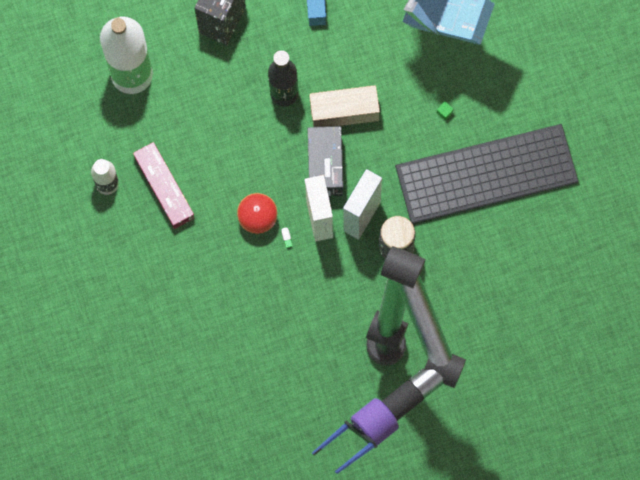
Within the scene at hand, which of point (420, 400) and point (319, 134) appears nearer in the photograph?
point (420, 400)

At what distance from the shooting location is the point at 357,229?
4969mm

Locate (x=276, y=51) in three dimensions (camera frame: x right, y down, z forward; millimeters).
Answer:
(-91, -396, 5148)

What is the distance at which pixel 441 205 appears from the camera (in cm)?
504.3

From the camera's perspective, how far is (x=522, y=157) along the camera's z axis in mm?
5067

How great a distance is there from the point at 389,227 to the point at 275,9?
57.4 cm

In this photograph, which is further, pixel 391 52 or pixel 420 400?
pixel 391 52

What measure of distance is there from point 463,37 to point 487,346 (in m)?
0.631

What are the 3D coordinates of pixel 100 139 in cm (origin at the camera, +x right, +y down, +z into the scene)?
(-45.8, -21.0, 510.5)

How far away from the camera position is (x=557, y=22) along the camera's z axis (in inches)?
203.01

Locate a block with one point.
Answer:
[344,107]

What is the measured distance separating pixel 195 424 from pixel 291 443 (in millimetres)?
198

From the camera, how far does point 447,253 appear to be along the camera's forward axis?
16.522 ft

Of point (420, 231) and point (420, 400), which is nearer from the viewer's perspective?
point (420, 400)

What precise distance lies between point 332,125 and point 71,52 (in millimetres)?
573

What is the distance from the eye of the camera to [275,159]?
16.698 feet

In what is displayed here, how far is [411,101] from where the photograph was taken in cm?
511.7

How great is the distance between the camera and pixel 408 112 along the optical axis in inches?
201.23
